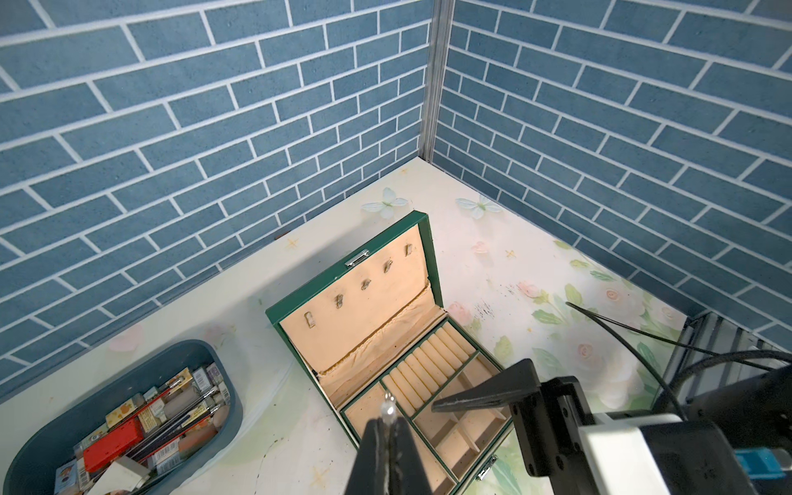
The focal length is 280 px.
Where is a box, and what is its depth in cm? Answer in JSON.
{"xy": [369, 332], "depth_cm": 40.3}
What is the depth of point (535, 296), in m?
0.553
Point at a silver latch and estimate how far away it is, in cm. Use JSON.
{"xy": [493, 458], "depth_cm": 37.5}
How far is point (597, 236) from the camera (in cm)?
61.9
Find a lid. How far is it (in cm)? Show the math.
Location: (336, 310)
Edge pixels: (295, 347), (434, 254)
Apparent size = sqrt((434 - 295)**2 + (347 - 254)**2) = 167 px
True size ~ 22.5 cm
Depth = focal length * true size / apparent size = 280 * 22.5 / 167 = 37.7 cm
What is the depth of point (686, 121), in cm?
43.2
